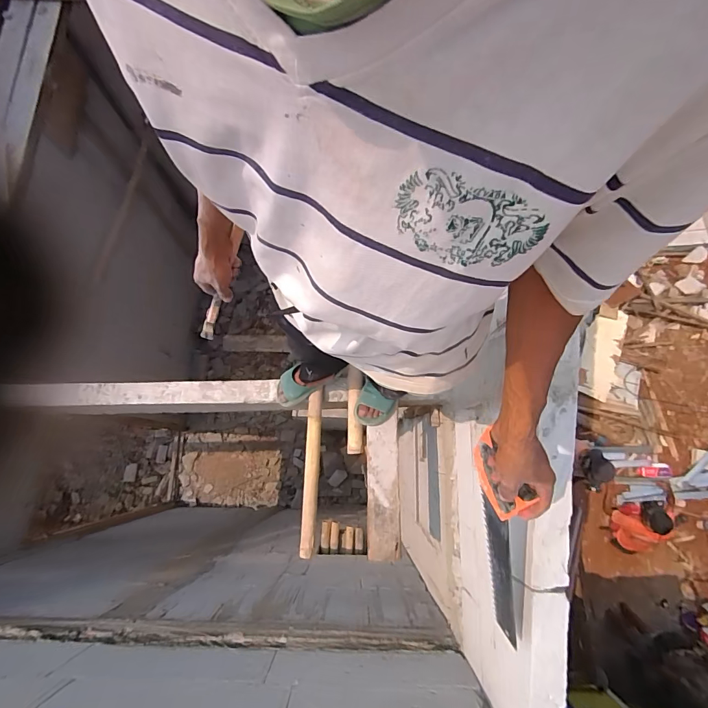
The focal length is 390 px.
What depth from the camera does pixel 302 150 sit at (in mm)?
227

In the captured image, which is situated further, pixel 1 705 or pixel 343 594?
pixel 343 594

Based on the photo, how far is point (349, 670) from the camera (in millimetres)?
1173

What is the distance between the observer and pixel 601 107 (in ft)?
0.515

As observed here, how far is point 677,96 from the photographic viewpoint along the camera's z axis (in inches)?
5.79

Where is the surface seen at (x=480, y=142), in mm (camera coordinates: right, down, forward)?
(60, -99, 183)

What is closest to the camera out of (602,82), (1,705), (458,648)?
(602,82)

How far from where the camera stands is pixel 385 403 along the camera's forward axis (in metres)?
1.392

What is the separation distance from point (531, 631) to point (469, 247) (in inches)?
35.94

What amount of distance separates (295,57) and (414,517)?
7.901 ft

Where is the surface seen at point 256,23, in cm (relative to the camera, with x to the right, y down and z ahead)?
(-4.4, -14.8, 17.4)

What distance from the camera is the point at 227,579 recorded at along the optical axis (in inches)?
78.41

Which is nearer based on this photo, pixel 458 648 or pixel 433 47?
pixel 433 47

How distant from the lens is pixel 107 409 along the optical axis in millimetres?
1680

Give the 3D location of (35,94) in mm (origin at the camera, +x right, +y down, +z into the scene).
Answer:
(-1612, -1310, 1974)

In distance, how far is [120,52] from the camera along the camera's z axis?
9.35 inches

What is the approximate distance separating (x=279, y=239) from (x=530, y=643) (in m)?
0.958

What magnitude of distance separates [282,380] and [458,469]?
727 millimetres

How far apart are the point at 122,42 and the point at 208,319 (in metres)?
0.598

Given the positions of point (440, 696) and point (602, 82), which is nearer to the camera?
point (602, 82)

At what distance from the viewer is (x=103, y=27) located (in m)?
0.230

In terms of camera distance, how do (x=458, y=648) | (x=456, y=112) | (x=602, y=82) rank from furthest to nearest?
(x=458, y=648)
(x=456, y=112)
(x=602, y=82)

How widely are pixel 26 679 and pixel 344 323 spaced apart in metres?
1.504
